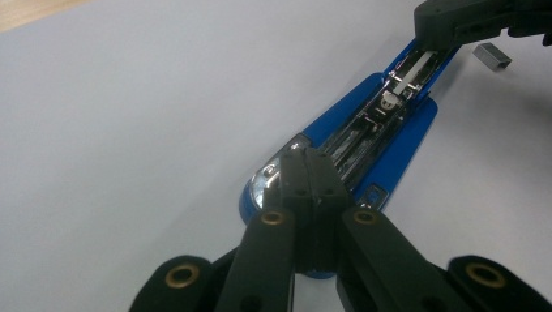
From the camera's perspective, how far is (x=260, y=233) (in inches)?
2.43

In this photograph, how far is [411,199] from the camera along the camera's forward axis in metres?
0.147

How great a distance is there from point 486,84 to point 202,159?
0.689 ft

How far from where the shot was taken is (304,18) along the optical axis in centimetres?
23.8

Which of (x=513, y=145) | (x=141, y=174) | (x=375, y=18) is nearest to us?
(x=141, y=174)

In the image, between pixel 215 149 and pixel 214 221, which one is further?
pixel 215 149

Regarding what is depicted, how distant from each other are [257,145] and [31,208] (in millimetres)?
110

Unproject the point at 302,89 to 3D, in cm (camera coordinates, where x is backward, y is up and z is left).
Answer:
(-18.8, 4.4, -1.7)

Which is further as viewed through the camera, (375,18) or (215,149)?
(375,18)

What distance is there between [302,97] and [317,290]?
115mm

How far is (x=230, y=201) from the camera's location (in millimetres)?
138

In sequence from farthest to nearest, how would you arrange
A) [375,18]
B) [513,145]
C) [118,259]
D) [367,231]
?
[375,18], [513,145], [118,259], [367,231]

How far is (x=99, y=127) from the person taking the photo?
0.156 m

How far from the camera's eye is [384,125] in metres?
0.136

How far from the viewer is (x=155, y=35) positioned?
208mm

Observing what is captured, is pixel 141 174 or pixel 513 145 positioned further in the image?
pixel 513 145

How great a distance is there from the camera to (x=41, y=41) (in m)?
0.193

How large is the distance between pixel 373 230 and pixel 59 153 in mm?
158

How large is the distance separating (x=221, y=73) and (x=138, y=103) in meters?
0.056

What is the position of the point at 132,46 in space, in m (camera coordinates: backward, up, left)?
(-0.199, 0.078, 0.102)

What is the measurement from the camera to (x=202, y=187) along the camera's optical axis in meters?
0.141

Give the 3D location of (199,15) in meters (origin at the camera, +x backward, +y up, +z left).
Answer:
(-0.228, 0.115, 0.063)

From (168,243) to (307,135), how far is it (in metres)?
0.084
